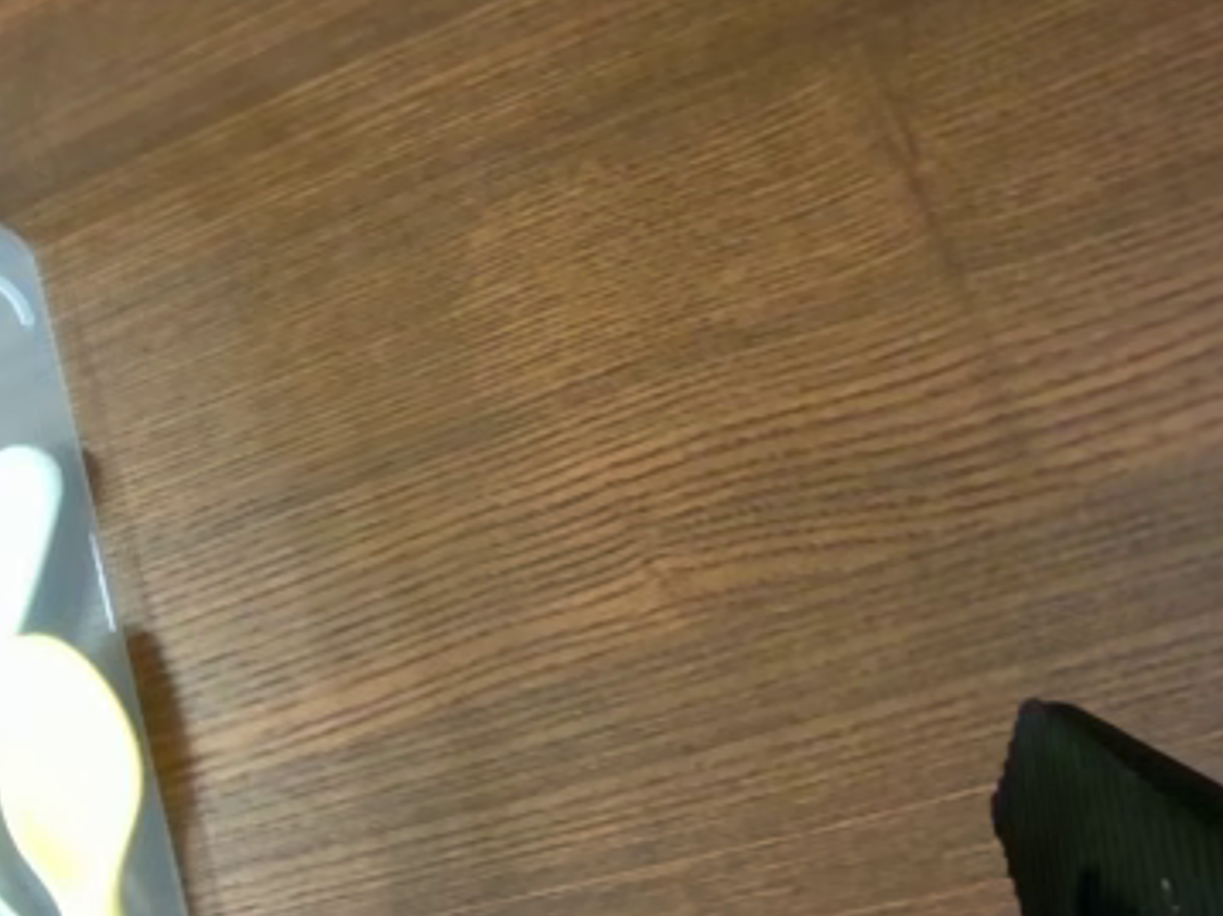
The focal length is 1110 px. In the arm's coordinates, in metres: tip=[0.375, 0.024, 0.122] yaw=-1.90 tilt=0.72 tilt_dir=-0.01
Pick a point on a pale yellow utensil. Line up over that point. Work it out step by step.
Pale yellow utensil: at (56, 722)
Going straight down, the gripper lands at: (642, 676)
Gap right in the picture ≈ -0.123 m
Gap up in the picture ≈ -0.011 m
Picture right, in the arm's axes = (cos(yaw), sin(yaw)) = (cos(-1.90), sin(-1.90)) = (-0.323, -0.946)
Picture up, in the arm's axes = (-sin(yaw), cos(yaw)) = (0.946, -0.323)
Move = gap right × picture right + gap up × picture up = -0.123 × (-0.323, -0.946) + (-0.011) × (0.946, -0.323) = (0.029, 0.120) m
Goal = tip + move = (0.375, 0.024) + (0.029, 0.120) = (0.404, 0.144) m
Distance to move = √(0.029² + 0.120²) = 0.123 m
Lined up before the move (within 0.02 m)? 0.123 ≥ 0.02, so no
